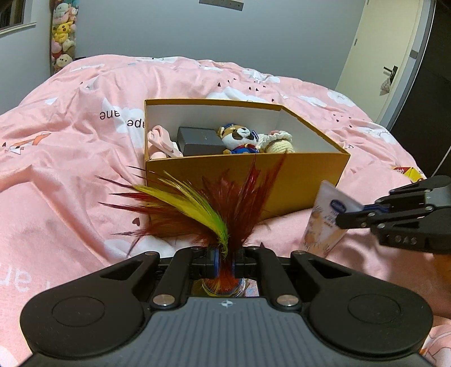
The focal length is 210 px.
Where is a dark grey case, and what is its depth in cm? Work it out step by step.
Location: (200, 141)
Edge pixels: (177, 141), (223, 143)
Apparent size = √((223 − 177)² + (143 − 141)²) = 46 px
Physical size ≈ 8.4 cm
Distance = focal length × physical size / apparent size = 210 × 8.4 / 46 = 38.3 cm
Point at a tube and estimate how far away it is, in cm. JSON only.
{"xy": [324, 223], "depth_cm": 22.2}
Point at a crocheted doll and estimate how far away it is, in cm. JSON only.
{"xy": [278, 142], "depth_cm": 37.5}
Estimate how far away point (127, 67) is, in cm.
47.9
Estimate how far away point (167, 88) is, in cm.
48.8
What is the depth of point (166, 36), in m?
1.548
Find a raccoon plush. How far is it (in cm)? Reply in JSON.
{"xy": [240, 138], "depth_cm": 37.5}
